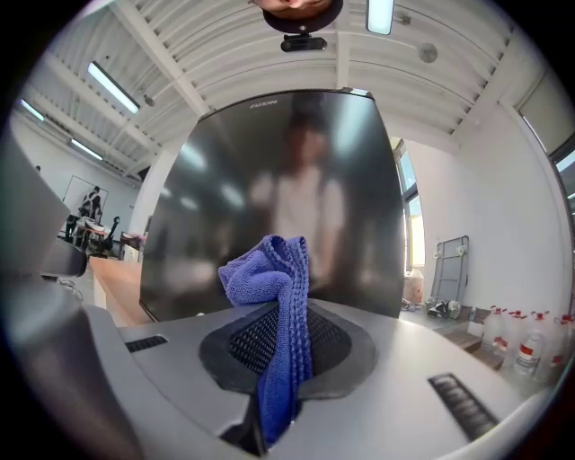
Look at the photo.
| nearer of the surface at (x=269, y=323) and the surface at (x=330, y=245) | surface at (x=269, y=323) |
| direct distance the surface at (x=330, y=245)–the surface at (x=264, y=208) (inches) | 3.1 |
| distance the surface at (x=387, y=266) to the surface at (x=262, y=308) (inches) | 4.7 |
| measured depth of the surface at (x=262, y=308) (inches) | 3.5 |
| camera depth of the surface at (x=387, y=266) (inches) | 4.5 |
